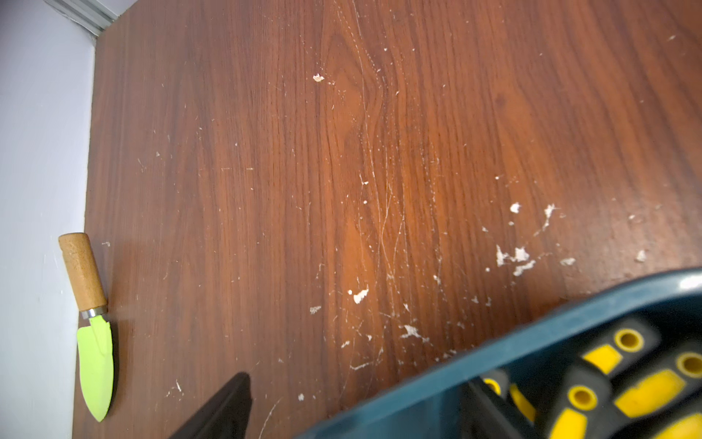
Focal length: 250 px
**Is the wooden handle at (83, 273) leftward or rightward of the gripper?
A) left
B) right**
A) left

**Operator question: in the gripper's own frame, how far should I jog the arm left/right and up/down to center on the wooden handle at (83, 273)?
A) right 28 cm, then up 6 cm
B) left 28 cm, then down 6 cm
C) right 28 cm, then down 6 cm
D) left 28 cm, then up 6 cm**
B) left 28 cm, then down 6 cm

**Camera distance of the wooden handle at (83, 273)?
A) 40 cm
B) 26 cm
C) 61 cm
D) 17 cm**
B) 26 cm

